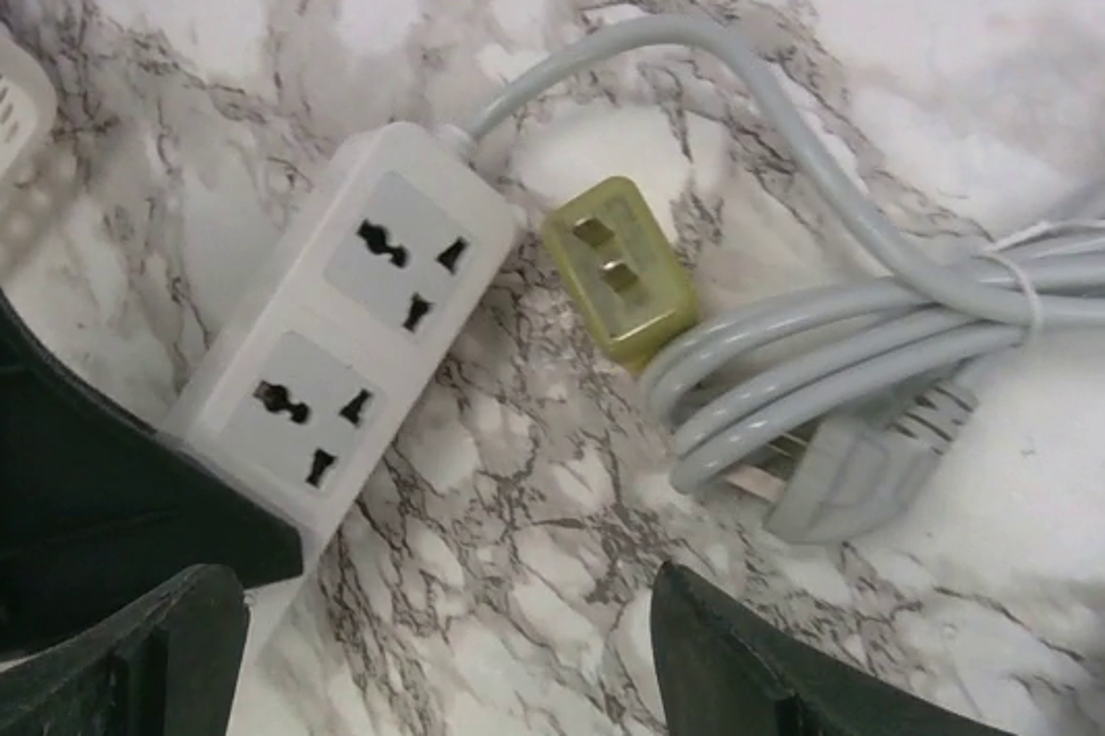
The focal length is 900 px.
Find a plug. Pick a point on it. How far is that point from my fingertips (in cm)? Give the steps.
Where the fingertips would meet: pixel (441, 586), depth ≈ 14.9 cm
Plug: pixel (631, 285), depth ≈ 21.8 cm
Ahead = object depth − fingertip depth = 21.8 − 14.9 = 6.9 cm
Right of the fingertips ≈ 4.4 cm
Down from the fingertips ≈ -6.4 cm
Straight-line distance = √(ahead² + right² + down²) = √(6.9² + 4.4² + (-6.4)²) = 10.4 cm
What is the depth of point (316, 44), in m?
0.305
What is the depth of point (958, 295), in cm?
19.8
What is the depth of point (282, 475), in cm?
23.9
